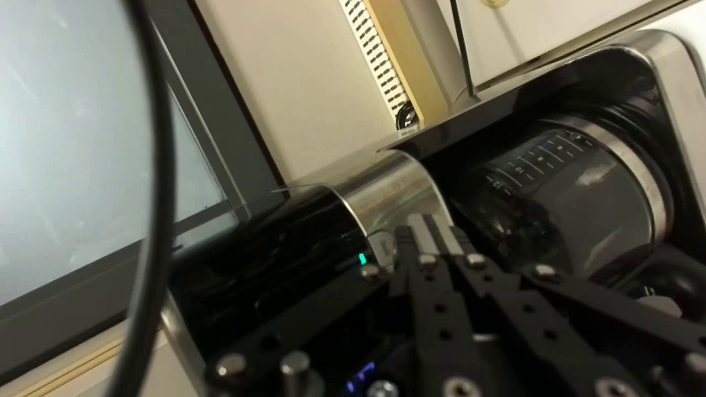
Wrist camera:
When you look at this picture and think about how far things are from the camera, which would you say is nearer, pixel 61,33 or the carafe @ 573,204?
carafe @ 573,204
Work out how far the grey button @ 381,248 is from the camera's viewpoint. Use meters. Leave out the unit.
0.176
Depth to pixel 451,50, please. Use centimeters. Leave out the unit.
62.1
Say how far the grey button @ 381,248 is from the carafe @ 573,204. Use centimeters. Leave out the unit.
14.4
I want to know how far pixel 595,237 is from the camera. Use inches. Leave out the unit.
9.8
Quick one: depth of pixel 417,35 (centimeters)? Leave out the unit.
60.5
